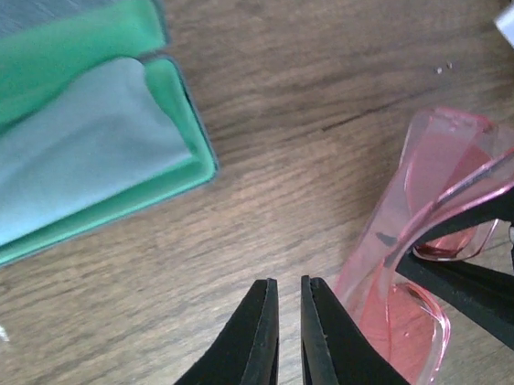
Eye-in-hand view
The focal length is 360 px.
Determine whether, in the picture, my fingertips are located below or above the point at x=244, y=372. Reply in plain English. In the picture, the fingertips are above the point at x=244, y=372.
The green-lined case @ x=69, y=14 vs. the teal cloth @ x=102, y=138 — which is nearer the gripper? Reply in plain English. The closer one is the green-lined case.
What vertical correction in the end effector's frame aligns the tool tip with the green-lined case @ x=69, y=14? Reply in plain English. You'd move 6.9 cm up.
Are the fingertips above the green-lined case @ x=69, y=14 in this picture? No.
